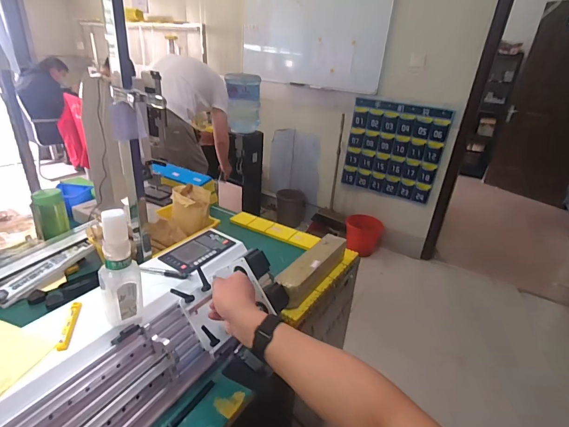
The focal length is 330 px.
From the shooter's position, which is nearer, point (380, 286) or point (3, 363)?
point (3, 363)

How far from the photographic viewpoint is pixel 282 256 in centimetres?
104.5

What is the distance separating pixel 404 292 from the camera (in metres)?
2.174

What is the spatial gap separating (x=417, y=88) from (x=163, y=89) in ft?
4.674

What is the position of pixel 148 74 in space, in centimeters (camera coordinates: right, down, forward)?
(-42.0, -42.9, 100.9)

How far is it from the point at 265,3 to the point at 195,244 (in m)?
2.139

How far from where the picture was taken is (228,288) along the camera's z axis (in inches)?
20.39

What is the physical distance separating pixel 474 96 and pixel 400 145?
0.472 m

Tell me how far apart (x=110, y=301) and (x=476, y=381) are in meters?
2.014

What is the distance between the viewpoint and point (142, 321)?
60.1 cm

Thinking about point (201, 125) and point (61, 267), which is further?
point (201, 125)

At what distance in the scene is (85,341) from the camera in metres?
0.537

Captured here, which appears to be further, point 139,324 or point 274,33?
point 274,33

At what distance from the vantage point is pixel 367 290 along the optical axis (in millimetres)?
2322

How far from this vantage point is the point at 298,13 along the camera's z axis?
7.239 feet

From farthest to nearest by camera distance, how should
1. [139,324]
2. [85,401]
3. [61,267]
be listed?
1. [61,267]
2. [139,324]
3. [85,401]

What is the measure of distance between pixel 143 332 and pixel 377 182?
78.73 inches

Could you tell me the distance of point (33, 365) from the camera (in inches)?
19.36

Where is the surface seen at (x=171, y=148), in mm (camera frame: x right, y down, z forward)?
(-603, -348, 1739)

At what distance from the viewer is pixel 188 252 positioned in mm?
766

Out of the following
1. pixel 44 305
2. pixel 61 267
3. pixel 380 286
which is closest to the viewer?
pixel 44 305

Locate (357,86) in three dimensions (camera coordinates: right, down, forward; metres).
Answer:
(0.474, -0.820, 2.114)

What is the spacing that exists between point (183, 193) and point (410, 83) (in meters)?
1.586
